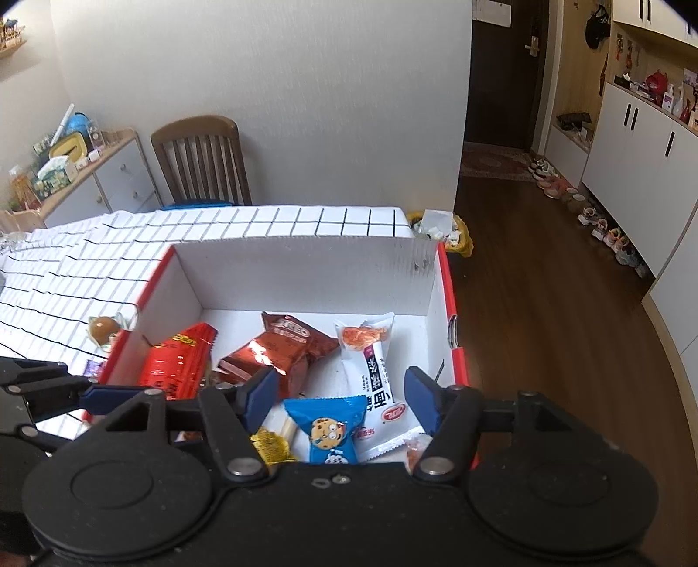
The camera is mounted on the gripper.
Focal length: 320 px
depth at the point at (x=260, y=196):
123.0 cm
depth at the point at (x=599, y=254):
145.9 cm
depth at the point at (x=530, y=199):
183.6 cm
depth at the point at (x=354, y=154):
107.7 cm
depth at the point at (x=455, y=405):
8.4 cm
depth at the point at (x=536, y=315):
121.9 cm
